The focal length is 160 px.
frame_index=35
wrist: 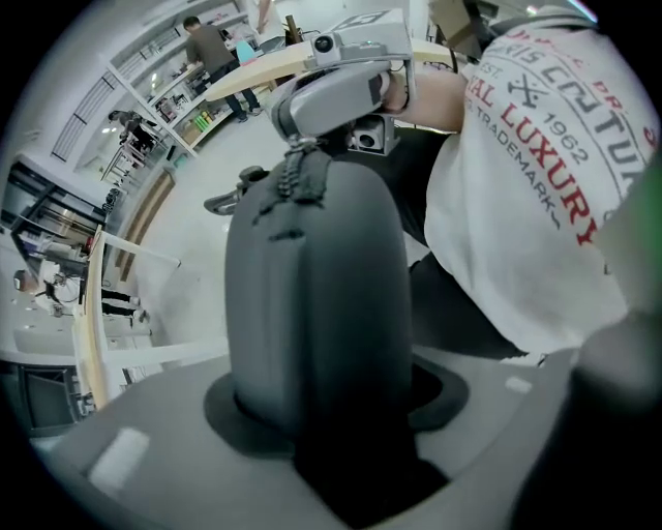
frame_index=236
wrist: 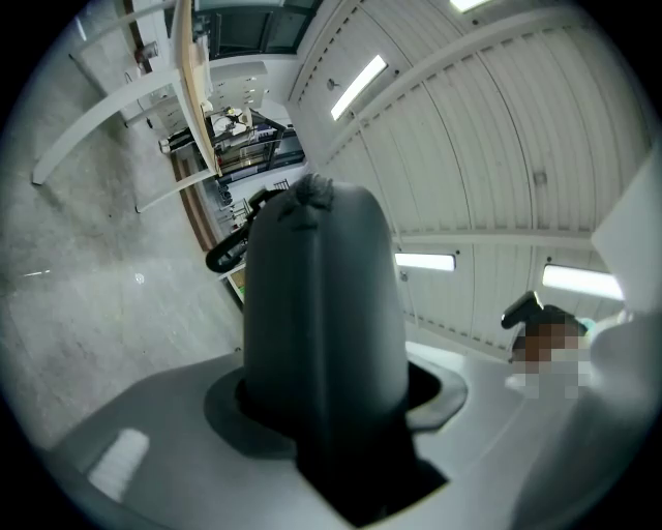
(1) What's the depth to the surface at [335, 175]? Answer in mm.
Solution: About 2754 millimetres
